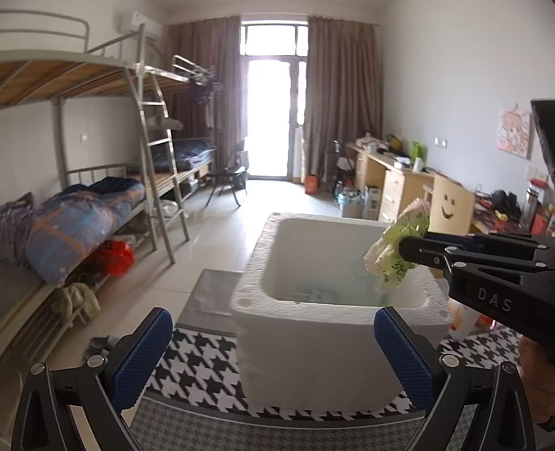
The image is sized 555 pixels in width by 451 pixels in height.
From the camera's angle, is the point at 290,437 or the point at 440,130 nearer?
the point at 290,437

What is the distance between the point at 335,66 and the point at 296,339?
374.7 cm

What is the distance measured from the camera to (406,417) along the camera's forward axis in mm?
188

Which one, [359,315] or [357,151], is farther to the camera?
[357,151]

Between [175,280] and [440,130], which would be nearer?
[175,280]

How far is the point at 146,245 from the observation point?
1886 millimetres

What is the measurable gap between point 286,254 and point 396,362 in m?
0.22

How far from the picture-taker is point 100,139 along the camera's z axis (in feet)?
6.74

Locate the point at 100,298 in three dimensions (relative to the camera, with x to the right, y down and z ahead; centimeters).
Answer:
(-115.6, 46.5, 124.2)

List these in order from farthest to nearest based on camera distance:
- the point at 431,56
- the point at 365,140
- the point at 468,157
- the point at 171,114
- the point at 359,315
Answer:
the point at 171,114
the point at 365,140
the point at 431,56
the point at 468,157
the point at 359,315

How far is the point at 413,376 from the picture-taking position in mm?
66

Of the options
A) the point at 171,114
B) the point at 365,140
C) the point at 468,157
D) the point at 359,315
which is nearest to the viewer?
the point at 359,315

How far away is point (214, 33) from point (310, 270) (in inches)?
154.44

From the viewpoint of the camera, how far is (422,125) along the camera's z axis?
82.25 inches

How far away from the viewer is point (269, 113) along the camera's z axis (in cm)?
340.5

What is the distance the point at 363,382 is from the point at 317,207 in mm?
2735

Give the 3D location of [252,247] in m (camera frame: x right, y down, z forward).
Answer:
(-0.202, 0.178, 2.001)

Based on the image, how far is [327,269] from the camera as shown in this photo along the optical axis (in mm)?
304

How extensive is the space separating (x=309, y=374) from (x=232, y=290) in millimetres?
253

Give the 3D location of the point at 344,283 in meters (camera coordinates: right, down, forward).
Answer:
(0.089, 0.075, 0.306)

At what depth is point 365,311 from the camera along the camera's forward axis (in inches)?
6.01

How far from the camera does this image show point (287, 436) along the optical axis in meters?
0.18

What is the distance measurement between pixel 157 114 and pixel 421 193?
2080 mm
